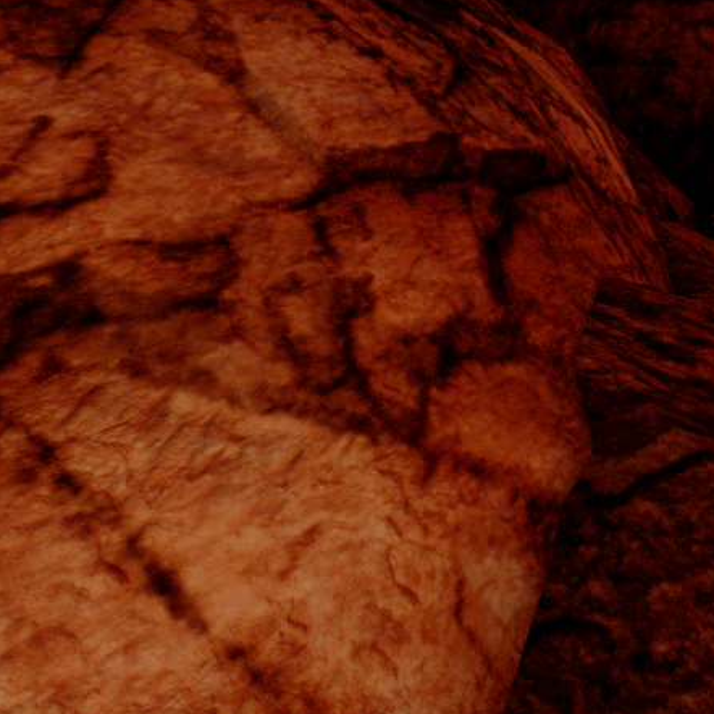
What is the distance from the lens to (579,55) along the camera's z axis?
9.72 meters

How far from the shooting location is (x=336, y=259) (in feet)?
7.37

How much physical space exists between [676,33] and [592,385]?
9.51 m

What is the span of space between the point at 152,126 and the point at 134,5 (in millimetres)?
978

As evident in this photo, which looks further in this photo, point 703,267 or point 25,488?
point 703,267

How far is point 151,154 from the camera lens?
2.28 metres

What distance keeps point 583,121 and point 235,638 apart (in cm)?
480

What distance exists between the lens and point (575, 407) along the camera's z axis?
93.6 inches

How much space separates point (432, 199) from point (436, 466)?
138cm

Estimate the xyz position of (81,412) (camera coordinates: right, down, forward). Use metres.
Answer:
(-0.92, 0.18, 1.74)

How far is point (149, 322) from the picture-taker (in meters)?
1.92

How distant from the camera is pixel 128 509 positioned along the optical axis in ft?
5.44

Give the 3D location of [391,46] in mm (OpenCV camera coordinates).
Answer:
(232, -2071, 3281)

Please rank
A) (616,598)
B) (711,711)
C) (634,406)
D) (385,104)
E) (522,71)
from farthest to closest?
(522,71)
(385,104)
(634,406)
(616,598)
(711,711)

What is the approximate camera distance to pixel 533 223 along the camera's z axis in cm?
291

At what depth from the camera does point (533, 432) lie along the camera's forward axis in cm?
220

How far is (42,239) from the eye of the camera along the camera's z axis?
6.52 ft

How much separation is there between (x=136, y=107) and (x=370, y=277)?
4.59 ft

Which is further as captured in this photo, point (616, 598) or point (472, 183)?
point (472, 183)

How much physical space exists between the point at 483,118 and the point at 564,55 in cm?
604

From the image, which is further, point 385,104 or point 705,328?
point 385,104

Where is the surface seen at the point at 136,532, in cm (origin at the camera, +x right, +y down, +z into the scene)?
(-68, 53, 164)

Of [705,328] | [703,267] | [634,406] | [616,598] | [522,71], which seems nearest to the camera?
[616,598]
